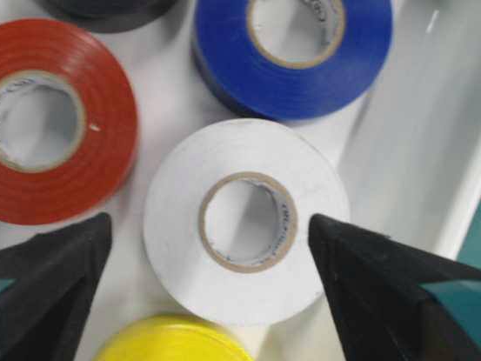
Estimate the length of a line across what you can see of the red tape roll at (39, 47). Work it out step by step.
Real span ≈ 7.2 cm
Edge pixels: (33, 19), (33, 223)
Span in pixels = 223 - 19 = 204 px
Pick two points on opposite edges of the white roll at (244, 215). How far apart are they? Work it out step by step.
Real span ≈ 7.2 cm
Edge pixels: (207, 318), (278, 123)
Span in pixels = sqrt((278 - 207)^2 + (318 - 123)^2) = 208 px
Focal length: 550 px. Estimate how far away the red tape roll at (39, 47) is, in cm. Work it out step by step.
Depth = focal length * real span / span in pixels = 550 * 7.2 / 204 = 19.4 cm
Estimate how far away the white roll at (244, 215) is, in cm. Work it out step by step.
Depth = focal length * real span / span in pixels = 550 * 7.2 / 208 = 19.0 cm
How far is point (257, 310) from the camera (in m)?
0.19
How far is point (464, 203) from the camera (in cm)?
19.4
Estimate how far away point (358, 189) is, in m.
0.22
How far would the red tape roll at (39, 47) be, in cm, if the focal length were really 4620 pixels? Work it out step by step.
Depth = focal length * real span / span in pixels = 4620 * 7.2 / 204 = 163.1 cm
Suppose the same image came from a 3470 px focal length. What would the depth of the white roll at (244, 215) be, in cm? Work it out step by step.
Depth = focal length * real span / span in pixels = 3470 * 7.2 / 208 = 120.1 cm
